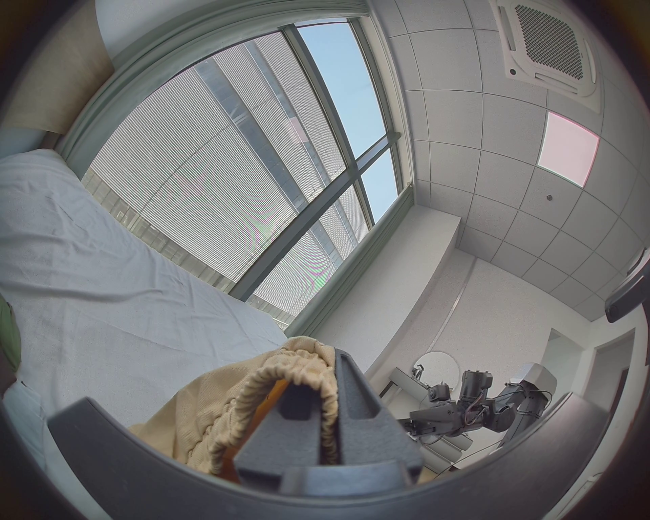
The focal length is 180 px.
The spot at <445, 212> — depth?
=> 228.0 centimetres
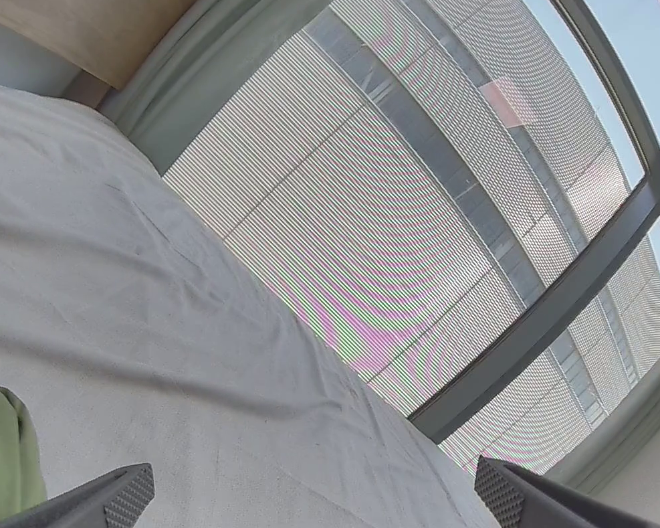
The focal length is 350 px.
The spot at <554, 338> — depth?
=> 123.2 centimetres
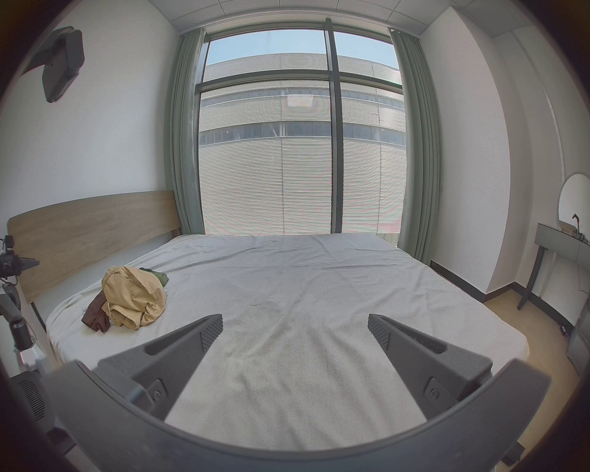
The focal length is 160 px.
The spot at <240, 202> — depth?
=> 153.5 centimetres
